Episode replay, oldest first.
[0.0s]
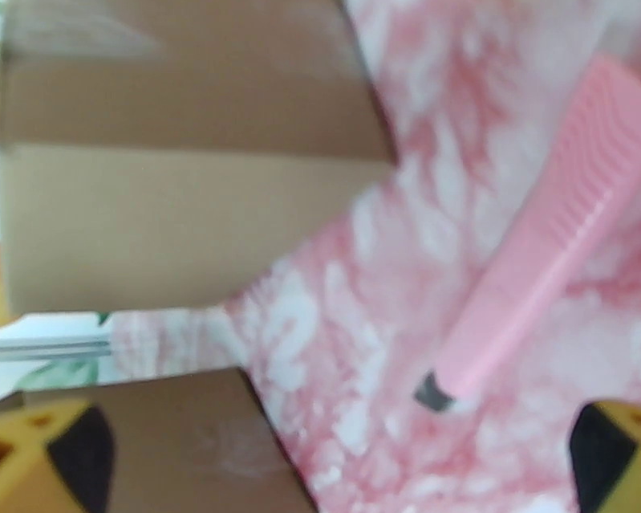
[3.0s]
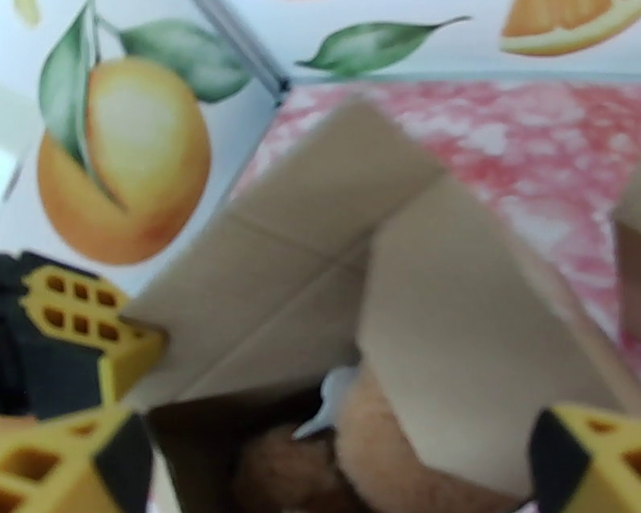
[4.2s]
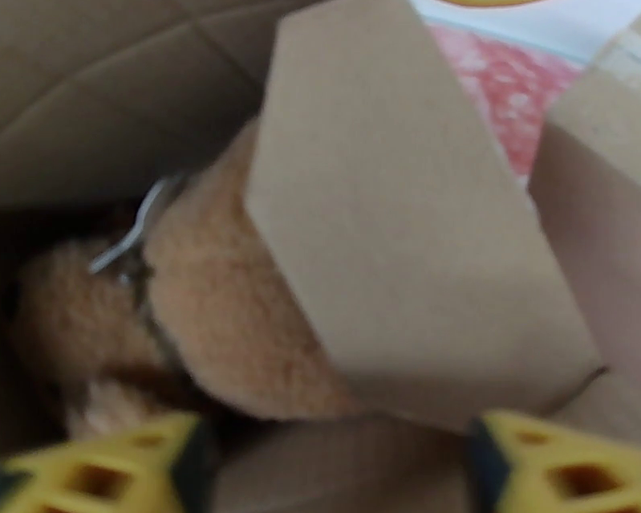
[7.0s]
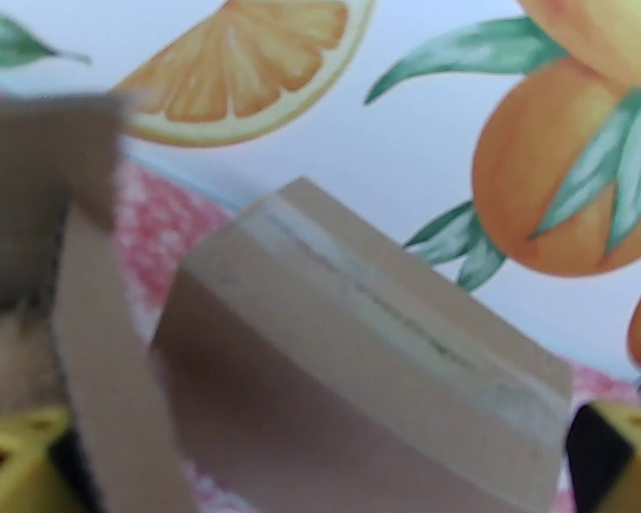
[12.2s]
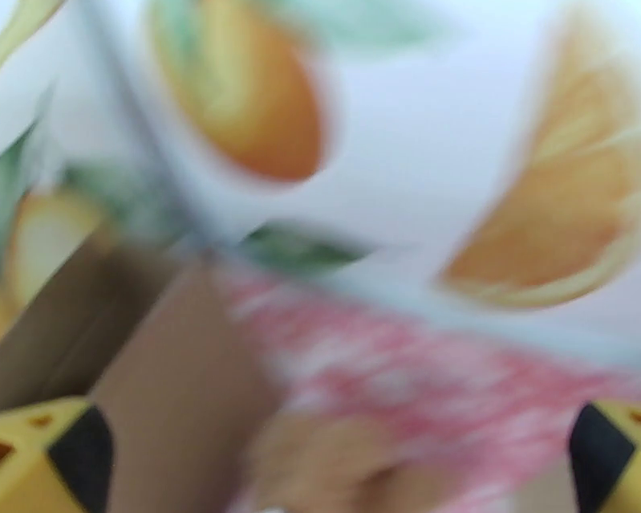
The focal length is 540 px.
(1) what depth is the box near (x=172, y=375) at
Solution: Roughly 38.4 cm
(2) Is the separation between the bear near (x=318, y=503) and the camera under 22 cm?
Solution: No
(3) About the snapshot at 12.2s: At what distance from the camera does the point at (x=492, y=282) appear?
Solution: Roughly 52.1 cm
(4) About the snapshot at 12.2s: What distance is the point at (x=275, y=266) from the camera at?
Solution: Roughly 72.8 cm
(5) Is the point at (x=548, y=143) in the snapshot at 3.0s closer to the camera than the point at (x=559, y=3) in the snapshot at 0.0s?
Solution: No
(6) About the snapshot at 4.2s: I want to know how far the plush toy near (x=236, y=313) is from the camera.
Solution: Roughly 16.6 cm
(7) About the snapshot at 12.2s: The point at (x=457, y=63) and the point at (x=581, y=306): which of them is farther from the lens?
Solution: The point at (x=581, y=306)
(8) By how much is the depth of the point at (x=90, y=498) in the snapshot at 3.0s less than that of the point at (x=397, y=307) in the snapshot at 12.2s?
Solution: 53.3 cm
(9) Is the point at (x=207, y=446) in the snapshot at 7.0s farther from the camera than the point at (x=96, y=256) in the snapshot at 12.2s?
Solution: No
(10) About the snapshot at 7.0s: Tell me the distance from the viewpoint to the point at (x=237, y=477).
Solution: Roughly 32.9 cm
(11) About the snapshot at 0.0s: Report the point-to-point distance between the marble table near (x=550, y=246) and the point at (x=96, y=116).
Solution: Roughly 15.9 cm
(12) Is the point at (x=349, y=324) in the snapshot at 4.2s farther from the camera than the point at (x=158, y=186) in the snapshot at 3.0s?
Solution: No
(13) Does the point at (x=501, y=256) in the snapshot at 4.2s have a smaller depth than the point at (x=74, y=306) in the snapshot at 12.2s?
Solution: Yes
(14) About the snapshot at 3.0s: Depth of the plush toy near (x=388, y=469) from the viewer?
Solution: Roughly 22.7 cm
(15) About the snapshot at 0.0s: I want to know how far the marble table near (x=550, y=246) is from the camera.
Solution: Roughly 16.9 cm
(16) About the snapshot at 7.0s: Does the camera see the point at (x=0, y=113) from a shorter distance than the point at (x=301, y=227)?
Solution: Yes
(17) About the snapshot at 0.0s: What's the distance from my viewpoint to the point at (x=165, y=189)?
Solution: Roughly 19.6 cm
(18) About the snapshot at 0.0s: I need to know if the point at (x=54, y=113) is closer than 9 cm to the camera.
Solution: No
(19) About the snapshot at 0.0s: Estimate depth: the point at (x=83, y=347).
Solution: Roughly 92.2 cm
